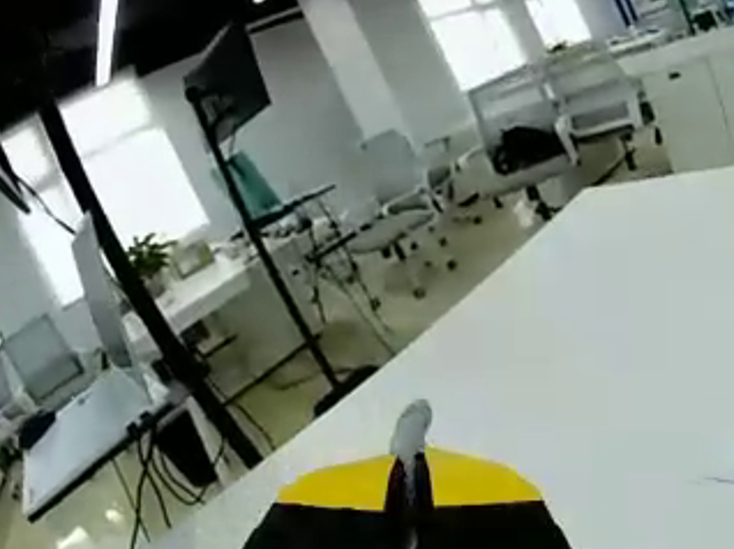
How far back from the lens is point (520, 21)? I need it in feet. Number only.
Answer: 16.8
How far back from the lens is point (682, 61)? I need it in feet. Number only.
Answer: 6.2
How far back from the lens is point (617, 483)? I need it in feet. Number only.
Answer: 1.0
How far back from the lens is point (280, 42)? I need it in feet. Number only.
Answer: 15.3
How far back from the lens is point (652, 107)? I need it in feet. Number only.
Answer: 7.1
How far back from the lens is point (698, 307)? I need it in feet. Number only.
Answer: 1.4
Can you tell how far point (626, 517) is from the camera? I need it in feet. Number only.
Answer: 0.9
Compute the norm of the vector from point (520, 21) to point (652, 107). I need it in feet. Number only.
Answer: 12.1
